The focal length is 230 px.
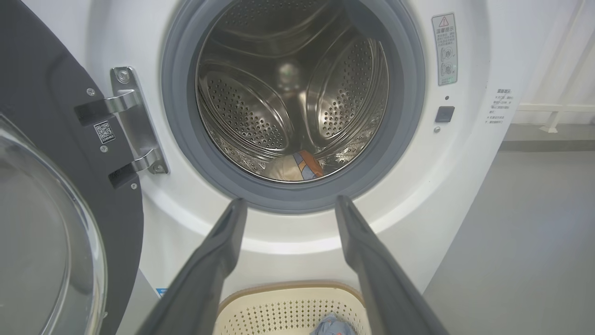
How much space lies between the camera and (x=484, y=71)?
270 millimetres

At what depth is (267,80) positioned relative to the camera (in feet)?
2.01

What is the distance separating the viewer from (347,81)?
2.069ft

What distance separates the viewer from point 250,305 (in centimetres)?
43.2

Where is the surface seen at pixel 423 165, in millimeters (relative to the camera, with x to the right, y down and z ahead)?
(196, 7, 349)

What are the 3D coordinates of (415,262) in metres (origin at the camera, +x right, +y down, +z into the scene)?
(0.234, 0.197, 0.441)

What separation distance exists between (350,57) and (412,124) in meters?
0.35

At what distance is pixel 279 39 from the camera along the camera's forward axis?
0.54 metres

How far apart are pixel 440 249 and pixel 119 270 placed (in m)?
0.51

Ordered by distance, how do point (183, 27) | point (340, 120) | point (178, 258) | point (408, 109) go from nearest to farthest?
point (183, 27)
point (408, 109)
point (178, 258)
point (340, 120)

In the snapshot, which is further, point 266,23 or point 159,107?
point 266,23

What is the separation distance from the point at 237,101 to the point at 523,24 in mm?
583

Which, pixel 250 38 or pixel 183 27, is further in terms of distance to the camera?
pixel 250 38

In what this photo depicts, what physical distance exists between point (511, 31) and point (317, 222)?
359mm

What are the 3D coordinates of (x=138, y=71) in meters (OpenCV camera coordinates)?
(-0.179, -0.102, 0.256)

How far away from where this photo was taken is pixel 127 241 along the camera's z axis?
0.26 m

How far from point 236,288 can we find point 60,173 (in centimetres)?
34.8

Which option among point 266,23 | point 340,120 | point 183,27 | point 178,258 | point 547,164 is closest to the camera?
point 183,27

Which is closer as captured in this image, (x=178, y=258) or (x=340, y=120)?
(x=178, y=258)

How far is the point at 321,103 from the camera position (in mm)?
660

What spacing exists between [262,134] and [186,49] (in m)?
0.45

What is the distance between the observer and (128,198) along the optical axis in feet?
0.86

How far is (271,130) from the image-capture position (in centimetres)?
69.1
